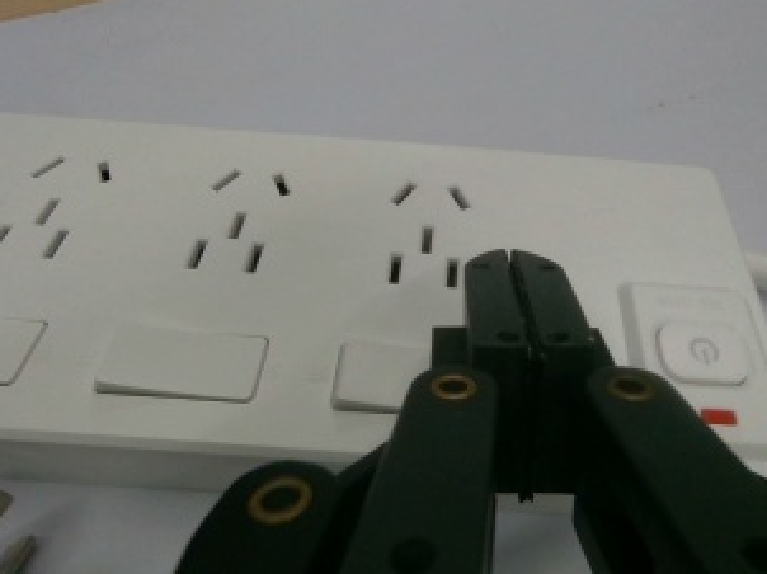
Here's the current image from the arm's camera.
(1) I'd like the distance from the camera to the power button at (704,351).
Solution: 0.11 metres
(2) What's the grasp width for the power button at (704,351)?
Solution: 0.02 metres
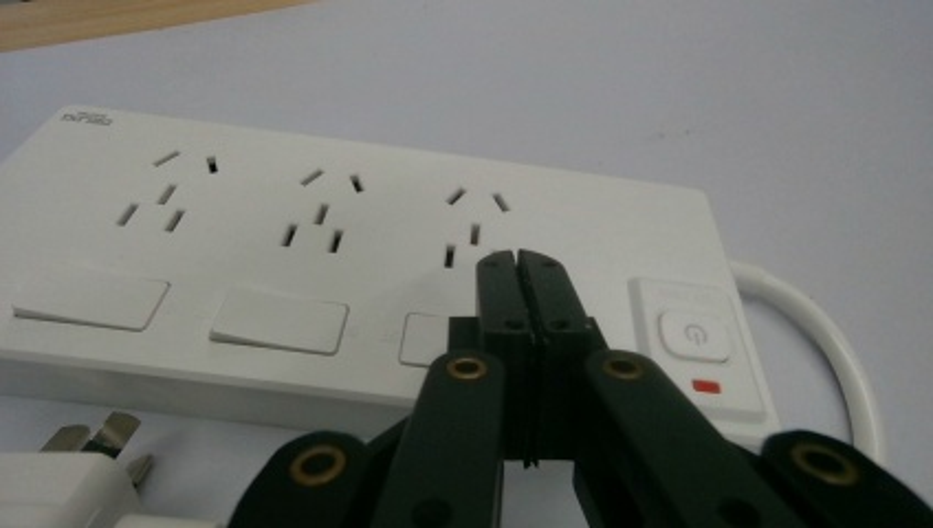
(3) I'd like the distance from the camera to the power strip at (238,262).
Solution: 0.12 metres
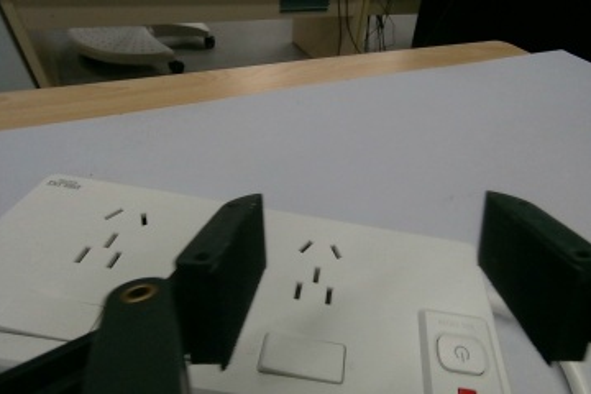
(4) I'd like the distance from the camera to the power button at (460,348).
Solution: 0.13 metres
